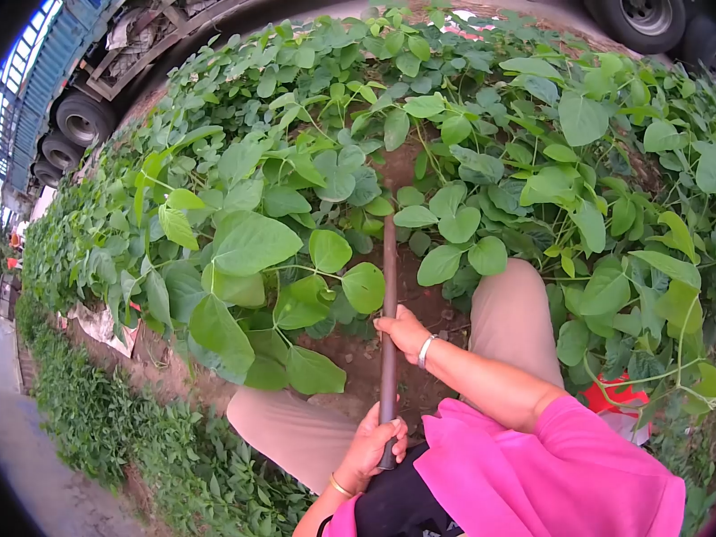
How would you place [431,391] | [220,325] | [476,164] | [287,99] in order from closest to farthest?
[220,325], [476,164], [287,99], [431,391]

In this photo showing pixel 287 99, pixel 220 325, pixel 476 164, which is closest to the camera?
pixel 220 325

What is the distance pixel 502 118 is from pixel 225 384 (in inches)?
50.83

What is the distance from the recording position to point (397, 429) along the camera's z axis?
1.078ft

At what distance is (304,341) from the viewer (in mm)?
879

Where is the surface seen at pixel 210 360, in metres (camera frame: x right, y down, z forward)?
(-0.192, 0.117, 0.304)

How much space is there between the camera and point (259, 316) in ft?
1.55

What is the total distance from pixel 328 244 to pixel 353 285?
0.202 ft

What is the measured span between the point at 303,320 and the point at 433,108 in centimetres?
45.2

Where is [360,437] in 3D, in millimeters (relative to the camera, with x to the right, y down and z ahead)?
(1, 233, 328)

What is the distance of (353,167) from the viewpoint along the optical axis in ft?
1.65

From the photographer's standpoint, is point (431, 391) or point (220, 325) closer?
point (220, 325)

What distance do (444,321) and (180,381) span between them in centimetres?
115.0

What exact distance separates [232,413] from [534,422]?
1.522 ft

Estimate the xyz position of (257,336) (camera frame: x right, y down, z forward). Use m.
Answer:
(-0.143, 0.095, 0.364)

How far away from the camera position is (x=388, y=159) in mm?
993

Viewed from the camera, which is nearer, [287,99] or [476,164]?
[476,164]

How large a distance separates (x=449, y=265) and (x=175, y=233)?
0.35m

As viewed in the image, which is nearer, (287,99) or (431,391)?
(287,99)

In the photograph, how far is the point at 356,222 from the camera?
1.981 ft

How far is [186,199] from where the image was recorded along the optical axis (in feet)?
0.84

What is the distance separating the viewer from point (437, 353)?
0.36 m

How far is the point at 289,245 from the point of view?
0.972 feet
